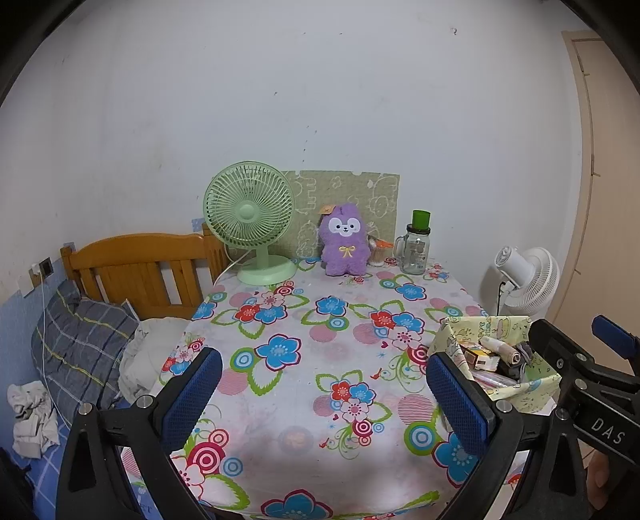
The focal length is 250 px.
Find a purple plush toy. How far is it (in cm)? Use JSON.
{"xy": [343, 233], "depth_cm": 67.8}
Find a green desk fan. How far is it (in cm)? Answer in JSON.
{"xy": [250, 197], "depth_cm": 50.2}
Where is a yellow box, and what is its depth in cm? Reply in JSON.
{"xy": [512, 335], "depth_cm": 34.4}
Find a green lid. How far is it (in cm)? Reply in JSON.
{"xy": [421, 217], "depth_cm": 63.3}
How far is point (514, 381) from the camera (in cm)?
26.0
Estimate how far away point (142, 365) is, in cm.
45.4
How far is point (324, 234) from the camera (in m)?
0.700
